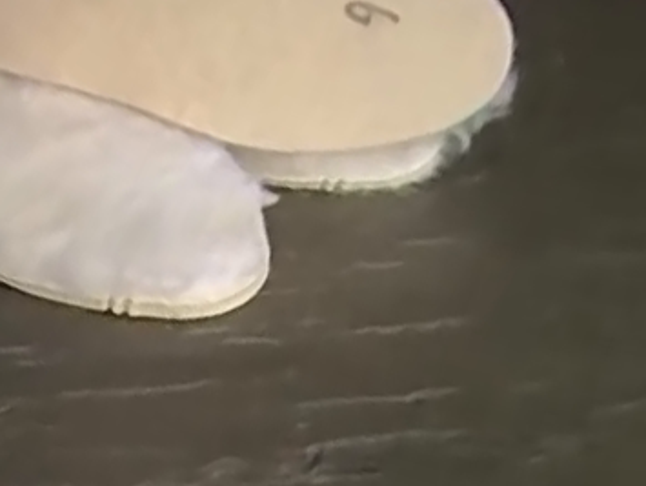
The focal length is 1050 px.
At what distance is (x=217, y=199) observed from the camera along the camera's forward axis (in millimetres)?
413

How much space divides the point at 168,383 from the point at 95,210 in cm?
7.5

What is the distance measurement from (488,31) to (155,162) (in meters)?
0.149

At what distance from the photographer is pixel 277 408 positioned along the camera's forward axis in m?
0.349

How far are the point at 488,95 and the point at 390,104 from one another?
0.139ft

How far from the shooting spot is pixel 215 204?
41.0 cm

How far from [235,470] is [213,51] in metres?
0.184

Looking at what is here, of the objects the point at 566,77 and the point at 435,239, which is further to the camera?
the point at 566,77

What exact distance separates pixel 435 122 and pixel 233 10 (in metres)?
0.097

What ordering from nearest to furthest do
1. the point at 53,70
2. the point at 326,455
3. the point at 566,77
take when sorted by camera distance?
the point at 326,455 → the point at 53,70 → the point at 566,77

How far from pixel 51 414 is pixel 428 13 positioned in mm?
225

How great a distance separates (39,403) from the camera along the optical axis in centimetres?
34.7

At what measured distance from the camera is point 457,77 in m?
0.446

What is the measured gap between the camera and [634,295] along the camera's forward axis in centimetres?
40.8

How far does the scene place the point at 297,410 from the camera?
0.348 m

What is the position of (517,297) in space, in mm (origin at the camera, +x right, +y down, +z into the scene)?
(73, 20, 408)

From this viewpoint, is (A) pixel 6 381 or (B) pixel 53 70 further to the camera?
(B) pixel 53 70

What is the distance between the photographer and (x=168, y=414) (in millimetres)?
346

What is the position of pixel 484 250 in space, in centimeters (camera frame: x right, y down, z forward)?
(6.6, 0.3, 43.8)

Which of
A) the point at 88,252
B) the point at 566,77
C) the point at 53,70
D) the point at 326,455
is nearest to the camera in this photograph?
the point at 326,455

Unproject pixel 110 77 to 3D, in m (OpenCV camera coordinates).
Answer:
(-0.088, -0.069, 0.430)

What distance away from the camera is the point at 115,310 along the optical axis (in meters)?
0.384

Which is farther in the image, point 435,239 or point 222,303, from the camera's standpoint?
point 435,239
